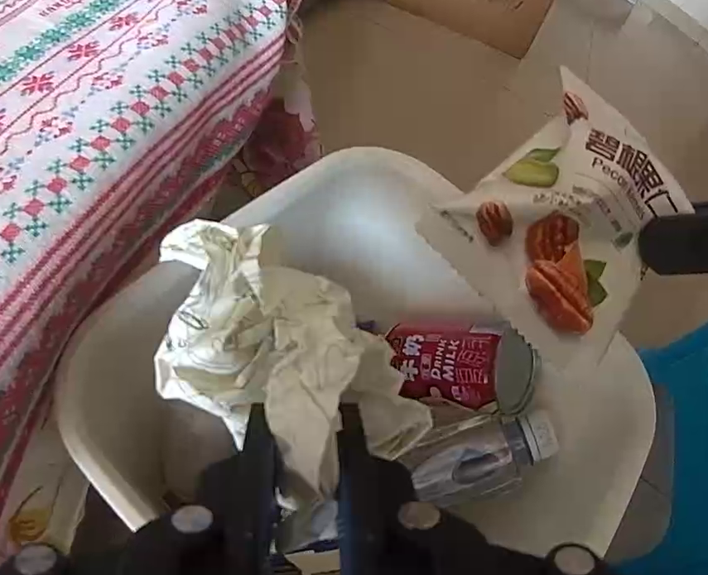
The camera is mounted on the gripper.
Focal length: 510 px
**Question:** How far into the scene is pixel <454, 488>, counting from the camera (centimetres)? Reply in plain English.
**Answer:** In this image, the depth of pixel <454, 488> is roughly 29.0 cm.

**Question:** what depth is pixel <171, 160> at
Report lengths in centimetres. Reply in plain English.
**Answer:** In camera coordinates, pixel <171, 160> has a depth of 18.0 cm.

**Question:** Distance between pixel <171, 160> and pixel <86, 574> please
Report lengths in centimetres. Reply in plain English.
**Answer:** The estimated distance from pixel <86, 574> to pixel <171, 160> is 15.1 cm.

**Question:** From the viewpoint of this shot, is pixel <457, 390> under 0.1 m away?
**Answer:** no

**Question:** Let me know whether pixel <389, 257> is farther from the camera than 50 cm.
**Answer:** no

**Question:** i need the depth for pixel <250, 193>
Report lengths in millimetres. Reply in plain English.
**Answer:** Pixel <250, 193> lies at roughly 404 mm from the camera.

